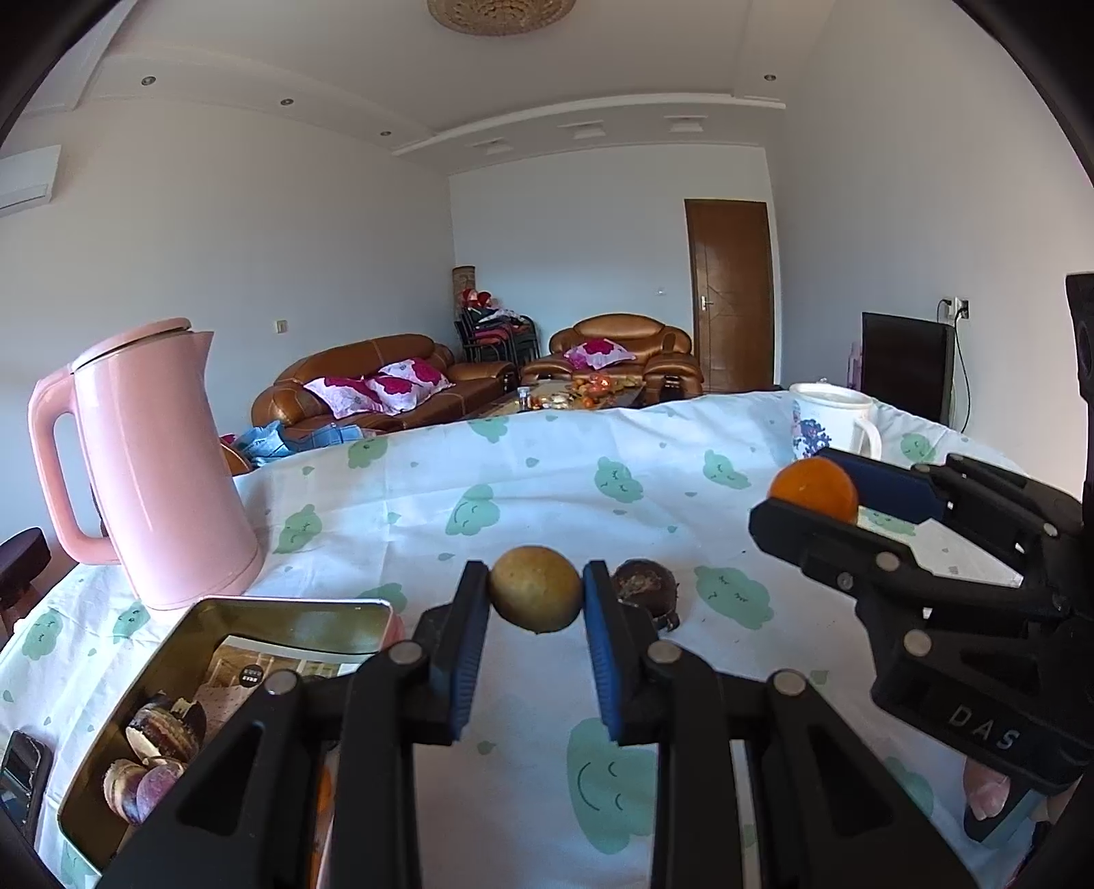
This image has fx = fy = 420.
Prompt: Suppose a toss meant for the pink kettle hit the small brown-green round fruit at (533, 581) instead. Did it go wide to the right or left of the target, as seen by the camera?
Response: Right.

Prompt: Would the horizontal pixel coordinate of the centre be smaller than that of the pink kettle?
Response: No.

